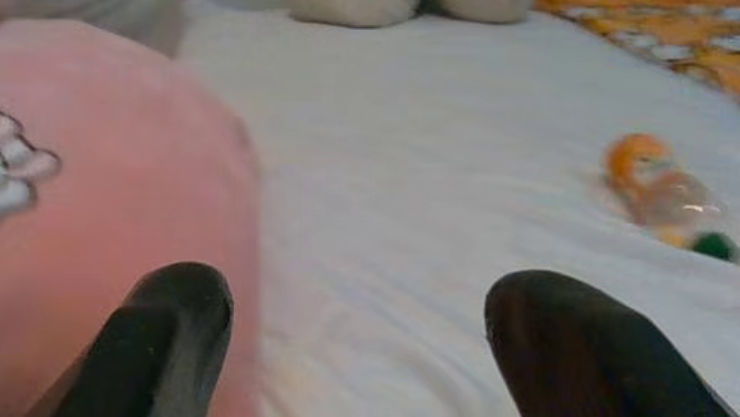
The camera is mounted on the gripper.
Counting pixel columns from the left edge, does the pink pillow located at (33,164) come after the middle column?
No
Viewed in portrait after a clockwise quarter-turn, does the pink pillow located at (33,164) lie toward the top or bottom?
Top
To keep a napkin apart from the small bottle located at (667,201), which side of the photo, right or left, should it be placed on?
Left
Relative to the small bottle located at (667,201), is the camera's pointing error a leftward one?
Yes
